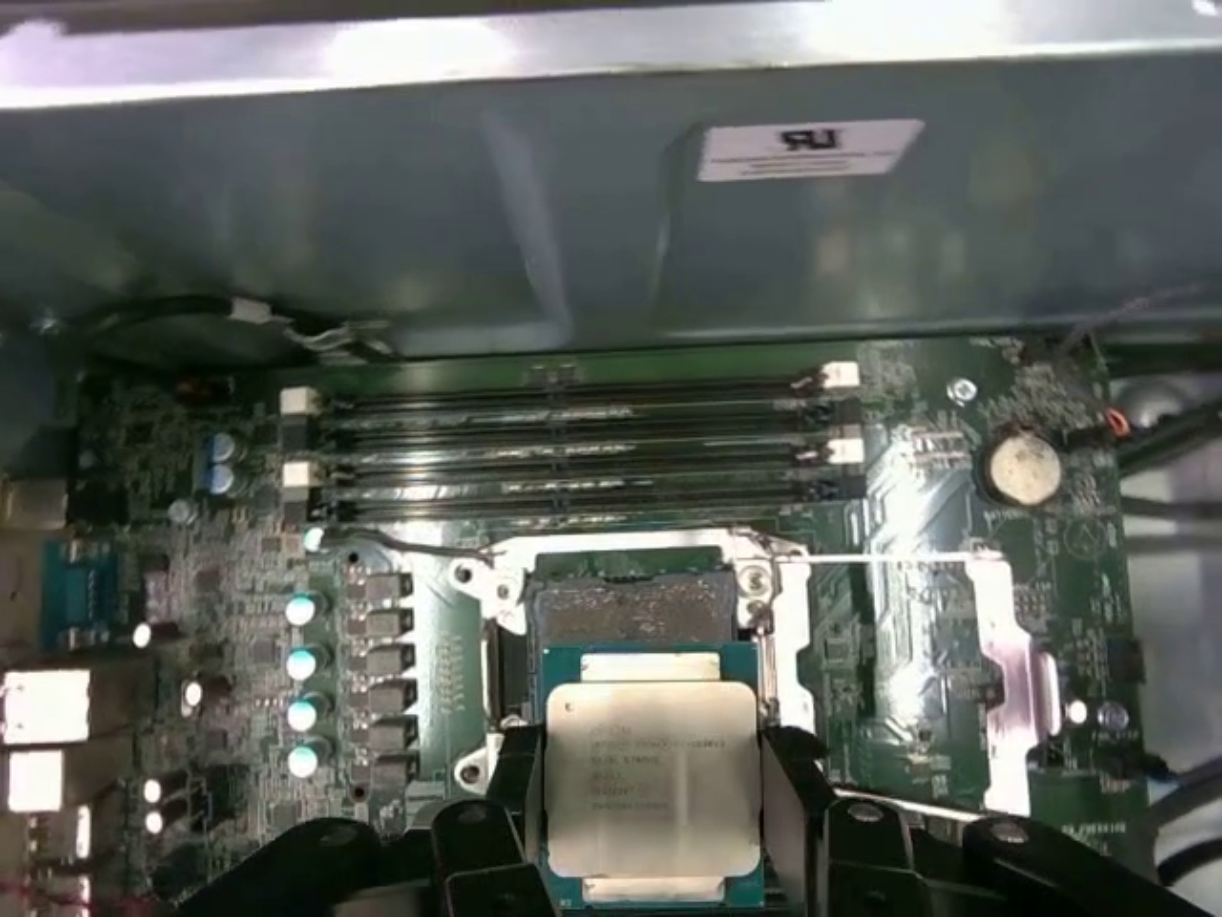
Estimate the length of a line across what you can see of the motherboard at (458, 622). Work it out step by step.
Real size: about 30.5 cm
Opposite edges: (41, 641), (1128, 592)
Apparent size = sqrt((1128 - 41)^2 + (641 - 592)^2) = 1088 px
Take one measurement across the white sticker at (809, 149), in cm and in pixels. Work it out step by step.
Real size: about 3.1 cm
Opposite edges: (702, 154), (908, 146)
Apparent size = sqrt((908 - 702)^2 + (154 - 146)^2) = 206 px
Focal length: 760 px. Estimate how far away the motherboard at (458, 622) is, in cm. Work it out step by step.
Distance from the camera = focal length * real size / apparent size = 760 * 30.5 / 1088 = 21.3 cm
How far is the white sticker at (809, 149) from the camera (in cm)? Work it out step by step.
Distance from the camera = focal length * real size / apparent size = 760 * 3.1 / 206 = 11.4 cm
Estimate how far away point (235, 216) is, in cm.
12.7
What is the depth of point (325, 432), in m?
0.210
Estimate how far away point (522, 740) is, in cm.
14.9
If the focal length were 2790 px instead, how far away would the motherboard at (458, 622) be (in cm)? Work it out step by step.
Distance from the camera = focal length * real size / apparent size = 2790 * 30.5 / 1088 = 78.2 cm
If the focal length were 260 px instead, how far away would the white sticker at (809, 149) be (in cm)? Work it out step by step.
Distance from the camera = focal length * real size / apparent size = 260 * 3.1 / 206 = 3.9 cm
